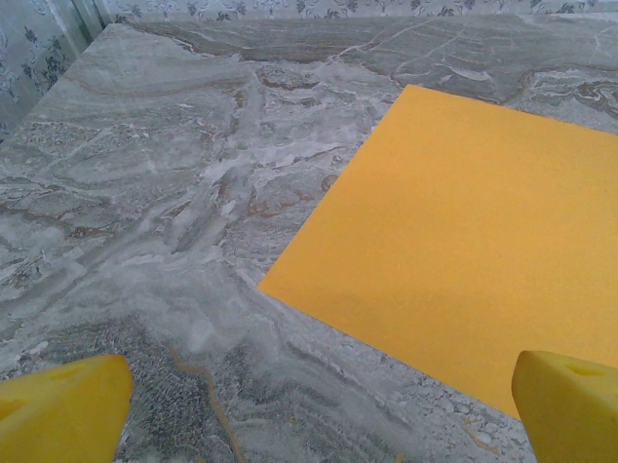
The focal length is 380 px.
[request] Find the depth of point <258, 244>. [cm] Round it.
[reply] I'd say 20 cm.
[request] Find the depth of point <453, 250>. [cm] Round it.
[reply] I'd say 19 cm.
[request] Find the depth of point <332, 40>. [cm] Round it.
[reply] I'd say 33 cm.
